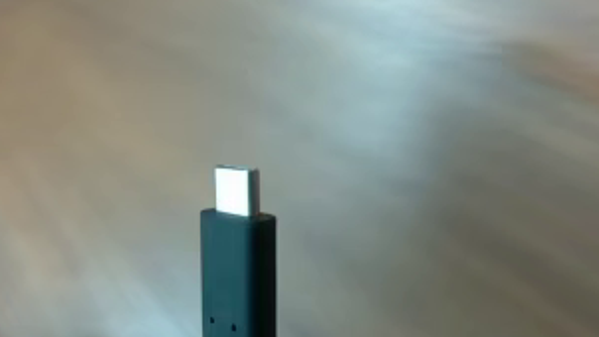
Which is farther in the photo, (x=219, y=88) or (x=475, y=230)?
(x=219, y=88)

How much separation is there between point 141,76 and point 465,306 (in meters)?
0.260

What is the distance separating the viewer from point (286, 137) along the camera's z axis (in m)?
0.352

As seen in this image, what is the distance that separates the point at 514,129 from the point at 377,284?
0.092m

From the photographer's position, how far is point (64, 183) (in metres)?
0.450

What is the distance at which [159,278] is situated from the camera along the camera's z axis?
37.9 cm

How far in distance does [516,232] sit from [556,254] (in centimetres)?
1.8

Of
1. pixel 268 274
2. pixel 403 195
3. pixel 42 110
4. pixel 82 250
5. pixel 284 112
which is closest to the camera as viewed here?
pixel 268 274

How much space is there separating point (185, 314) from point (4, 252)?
19.4 centimetres

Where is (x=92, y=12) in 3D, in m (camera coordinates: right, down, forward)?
(-0.158, -0.118, 0.477)

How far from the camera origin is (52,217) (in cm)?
44.9

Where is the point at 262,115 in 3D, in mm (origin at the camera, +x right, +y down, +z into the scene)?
(-22, -30, 364)

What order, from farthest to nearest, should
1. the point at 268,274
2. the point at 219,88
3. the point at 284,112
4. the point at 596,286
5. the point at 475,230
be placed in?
the point at 219,88
the point at 284,112
the point at 475,230
the point at 596,286
the point at 268,274

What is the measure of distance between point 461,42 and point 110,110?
9.66 inches

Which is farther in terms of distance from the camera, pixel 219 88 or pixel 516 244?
pixel 219 88

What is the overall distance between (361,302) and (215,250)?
21.8 centimetres

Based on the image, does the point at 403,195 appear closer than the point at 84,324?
Yes

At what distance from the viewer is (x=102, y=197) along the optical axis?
42.3 cm

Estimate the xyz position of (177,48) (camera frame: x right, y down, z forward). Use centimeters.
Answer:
(-8.0, -7.8, 41.5)

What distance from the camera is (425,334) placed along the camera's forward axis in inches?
11.34

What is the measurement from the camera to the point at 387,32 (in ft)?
1.093

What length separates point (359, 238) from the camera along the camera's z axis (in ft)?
1.033

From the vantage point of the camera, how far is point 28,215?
1.524 feet
